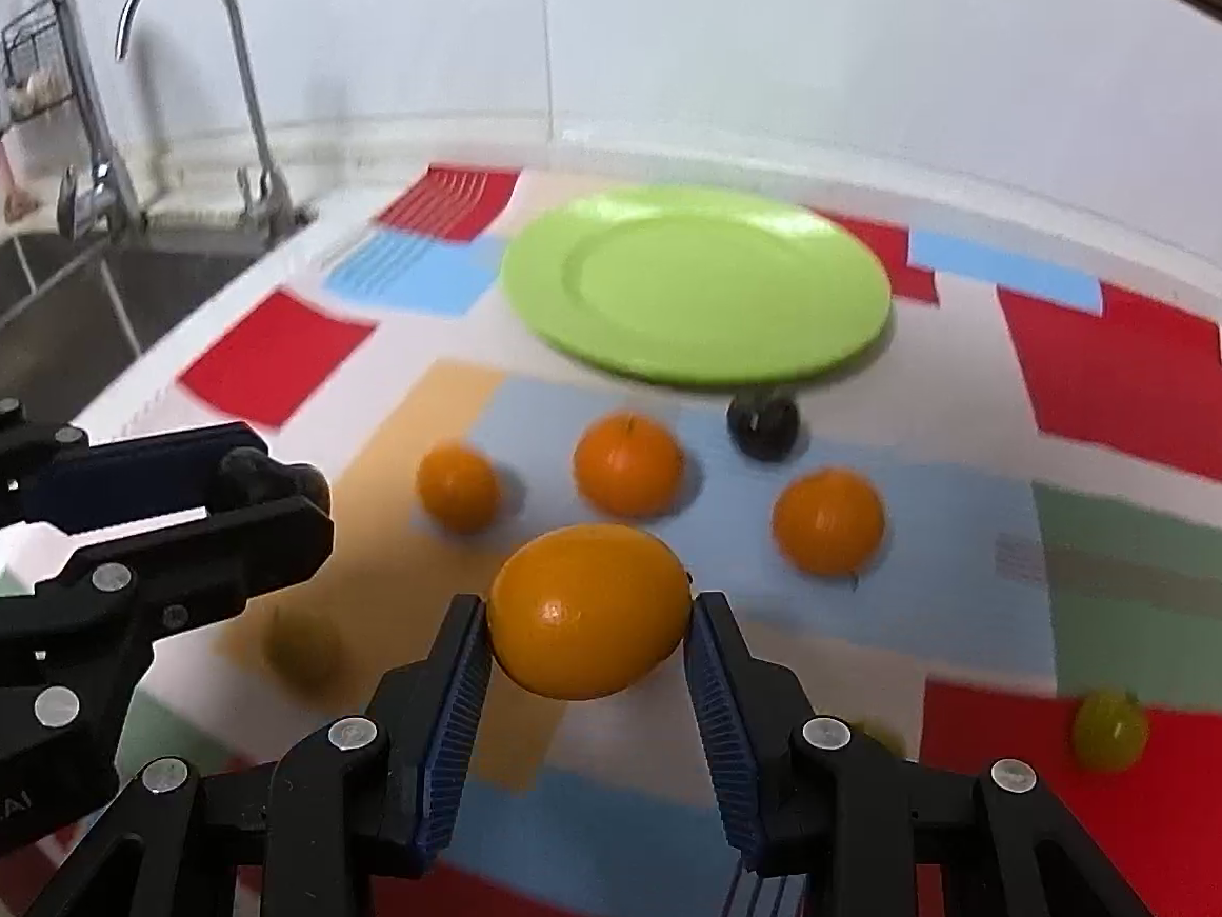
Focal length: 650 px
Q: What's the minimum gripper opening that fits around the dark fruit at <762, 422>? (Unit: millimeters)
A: About 28 millimeters across.
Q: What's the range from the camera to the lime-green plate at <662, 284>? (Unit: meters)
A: Close to 0.36 meters.
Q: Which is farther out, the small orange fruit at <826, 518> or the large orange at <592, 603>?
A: The small orange fruit, it's more distant.
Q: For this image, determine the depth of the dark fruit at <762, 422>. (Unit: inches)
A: It's 10 inches away.
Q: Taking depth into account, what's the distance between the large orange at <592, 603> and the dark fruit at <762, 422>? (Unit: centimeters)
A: Roughly 16 centimeters.
